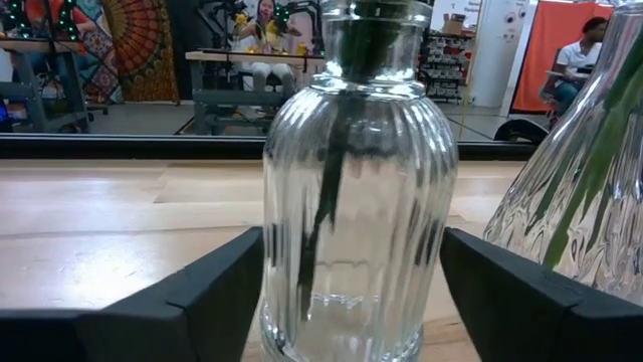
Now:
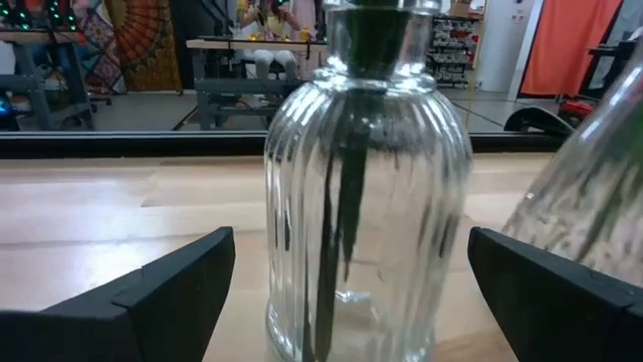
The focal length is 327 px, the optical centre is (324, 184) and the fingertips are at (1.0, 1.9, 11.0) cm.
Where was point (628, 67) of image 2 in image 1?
[593, 77]
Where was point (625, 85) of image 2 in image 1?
[589, 92]
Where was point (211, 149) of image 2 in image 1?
[211, 153]
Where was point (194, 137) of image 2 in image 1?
[196, 140]
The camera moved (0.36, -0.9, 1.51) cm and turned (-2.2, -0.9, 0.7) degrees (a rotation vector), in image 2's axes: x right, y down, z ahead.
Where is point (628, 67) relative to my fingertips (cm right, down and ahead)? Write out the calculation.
In image 1: (593, 77)
Lens distortion: small
Corrected for the turn = (593, 77) rotated by (2.2, 0.9, -0.7) degrees = (604, 58)
Shift in x = 604 - 628 = -24 px
Pixels from centre = 604 - 324 = 280 px
Depth = (focal length * move right - pixels from centre * move ahead) / shift = (327 * 0.36 - 280 * 1.51) / (-24) = (117.72 - 422.8) / (-24) = -305.08 / (-24) = 12.7 cm
Right of the camera ≈ 12.0 cm
Down from the camera ≈ -4.6 cm
Offset = (right, down, depth) - fingertips = (12.0, -4.6, 12.7) - (1.0, 1.9, 11.0) = (11.0, -6.5, 1.7) cm
If I closed now, would that point be between the fingertips? no
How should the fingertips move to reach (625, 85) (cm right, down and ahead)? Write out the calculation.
In image 1: (589, 92)
Lens distortion: small
Corrected for the turn = (589, 92) rotated by (2.2, 0.9, -0.7) degrees = (600, 74)
Shift in x = 600 - 625 = -25 px
Pixels from centre = 600 - 324 = 276 px
Depth = (focal length * move right - pixels from centre * move ahead) / shift = (327 * 0.36 - 276 * 1.51) / (-25) = (117.72 - 416.76) / (-25) = -299.04 / (-25) = 12.0 cm
Right of the camera ≈ 11.2 cm
Down from the camera ≈ -3.7 cm
Offset = (right, down, depth) - fingertips = (11.2, -3.7, 12.0) - (1.0, 1.9, 11.0) = (10.2, -5.6, 1.0) cm
If I closed now, would that point be between the fingertips? no
